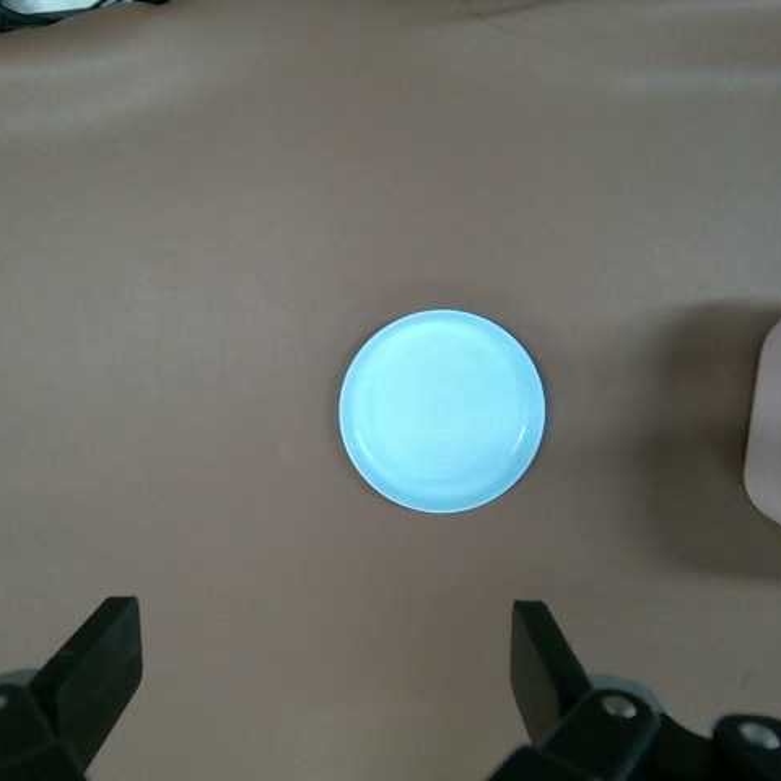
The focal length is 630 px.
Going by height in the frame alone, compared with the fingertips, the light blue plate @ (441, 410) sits higher.
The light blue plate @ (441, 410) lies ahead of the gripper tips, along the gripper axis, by 42.7 centimeters.
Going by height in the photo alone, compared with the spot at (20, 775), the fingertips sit higher.
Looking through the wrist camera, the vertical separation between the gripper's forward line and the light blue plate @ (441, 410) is 1.3 centimeters up.
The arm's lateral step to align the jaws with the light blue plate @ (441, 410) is 8.1 centimeters right.
